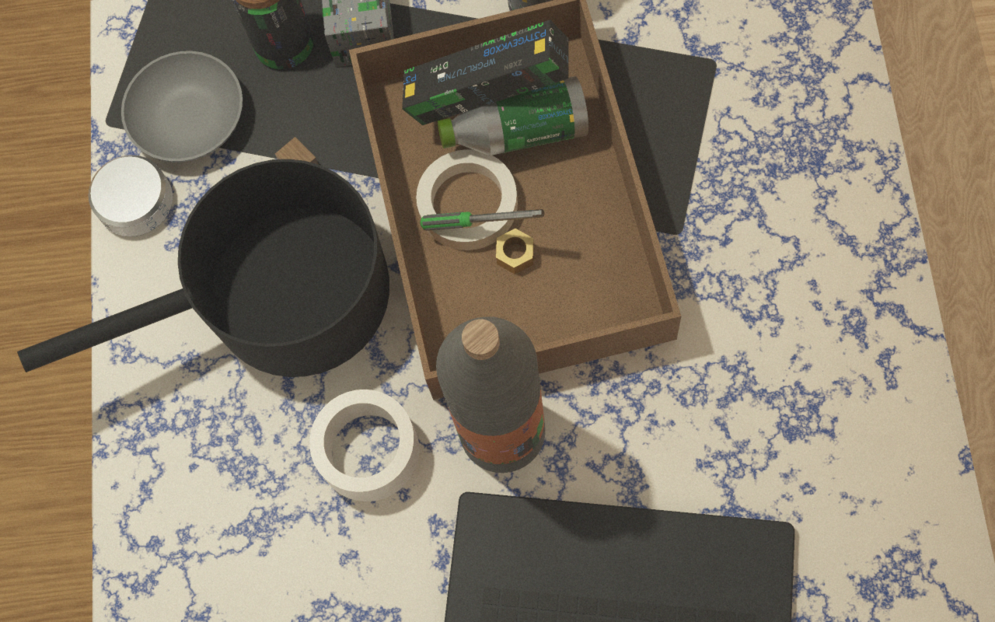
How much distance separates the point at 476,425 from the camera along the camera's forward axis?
1237 mm

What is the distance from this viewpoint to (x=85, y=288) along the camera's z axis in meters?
2.53

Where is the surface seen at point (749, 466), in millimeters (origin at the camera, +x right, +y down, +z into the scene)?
(253, 156, 1397)

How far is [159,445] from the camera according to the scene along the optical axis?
144.2cm

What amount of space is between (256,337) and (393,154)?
0.25 metres

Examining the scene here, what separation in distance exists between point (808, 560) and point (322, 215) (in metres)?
0.62

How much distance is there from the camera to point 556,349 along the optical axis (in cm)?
137.9

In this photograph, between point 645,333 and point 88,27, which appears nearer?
point 645,333

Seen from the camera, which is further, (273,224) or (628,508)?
(273,224)

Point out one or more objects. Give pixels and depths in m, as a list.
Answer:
- pot (267, 274): 1.494 m
- bowl (182, 106): 1.565 m

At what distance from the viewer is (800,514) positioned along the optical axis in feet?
4.52

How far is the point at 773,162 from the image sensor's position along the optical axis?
4.933ft

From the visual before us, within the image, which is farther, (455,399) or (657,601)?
(657,601)

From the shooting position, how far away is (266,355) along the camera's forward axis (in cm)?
138.3

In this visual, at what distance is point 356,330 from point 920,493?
585mm

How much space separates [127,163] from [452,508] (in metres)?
0.52

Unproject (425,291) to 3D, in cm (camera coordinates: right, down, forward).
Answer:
(-7.6, -2.0, 147.6)

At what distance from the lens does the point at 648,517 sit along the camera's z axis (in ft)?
4.51
